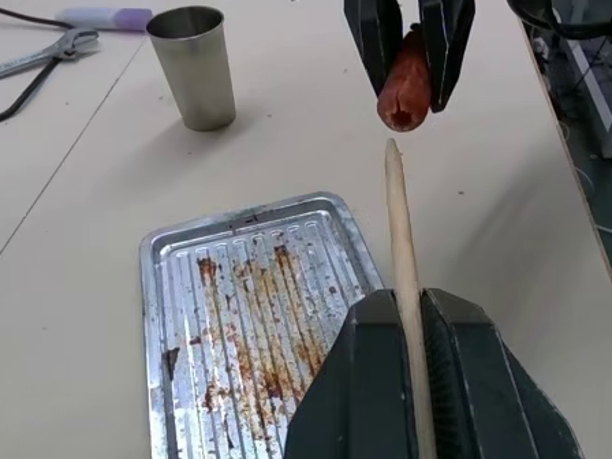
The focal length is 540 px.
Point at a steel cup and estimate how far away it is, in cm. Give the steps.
Position in the image: (194, 66)
Opposite edges: (183, 7), (199, 130)
Size in the image = sqrt((199 - 183)^2 + (130 - 7)^2) = 124 px
Physical size: about 9.4 cm
Depth = focal length * physical size / size in the image = 540 * 9.4 / 124 = 40.9 cm
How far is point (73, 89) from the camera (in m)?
0.519
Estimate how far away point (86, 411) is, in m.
0.276
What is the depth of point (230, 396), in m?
0.276
